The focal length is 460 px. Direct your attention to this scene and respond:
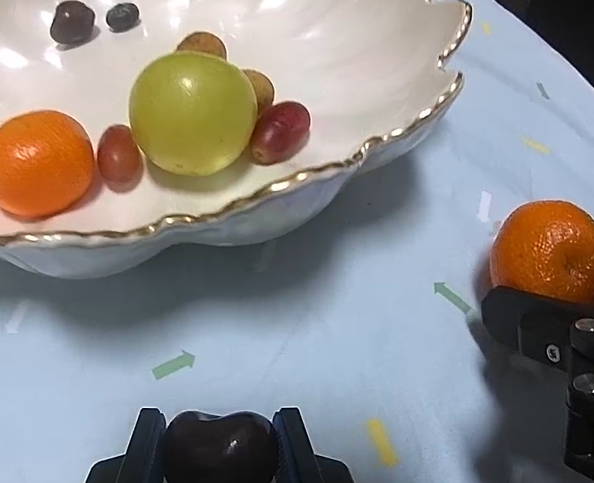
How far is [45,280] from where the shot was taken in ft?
0.52

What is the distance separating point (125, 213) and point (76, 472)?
9.8 centimetres

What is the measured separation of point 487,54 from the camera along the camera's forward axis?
0.26 meters

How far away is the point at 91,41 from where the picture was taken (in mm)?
247

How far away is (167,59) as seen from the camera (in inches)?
6.16

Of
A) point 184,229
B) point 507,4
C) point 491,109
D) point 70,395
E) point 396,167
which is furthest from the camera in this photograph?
point 507,4

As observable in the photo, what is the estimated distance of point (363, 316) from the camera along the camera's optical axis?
0.522ft

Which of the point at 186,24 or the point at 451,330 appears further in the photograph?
the point at 186,24

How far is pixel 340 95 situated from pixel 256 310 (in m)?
0.11

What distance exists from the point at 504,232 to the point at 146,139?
0.13m

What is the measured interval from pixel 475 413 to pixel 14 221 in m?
0.18

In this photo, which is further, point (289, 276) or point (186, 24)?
point (186, 24)

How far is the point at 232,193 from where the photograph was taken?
0.584 feet

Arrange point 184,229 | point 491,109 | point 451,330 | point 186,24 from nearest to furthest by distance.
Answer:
point 184,229 < point 451,330 < point 491,109 < point 186,24

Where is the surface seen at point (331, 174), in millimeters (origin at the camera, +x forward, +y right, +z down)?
(105, 8, -15)

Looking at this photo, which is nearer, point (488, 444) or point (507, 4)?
point (488, 444)

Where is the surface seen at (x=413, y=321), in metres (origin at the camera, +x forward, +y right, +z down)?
(0.159, 0.042, 0.027)

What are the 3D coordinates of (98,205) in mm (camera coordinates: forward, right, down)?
(172, -78, -16)

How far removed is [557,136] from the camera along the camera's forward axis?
0.22 metres

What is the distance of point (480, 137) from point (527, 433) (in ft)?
0.46

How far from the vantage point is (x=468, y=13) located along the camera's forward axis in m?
0.16

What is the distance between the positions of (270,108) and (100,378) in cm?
12.5

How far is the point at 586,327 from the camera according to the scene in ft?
0.32
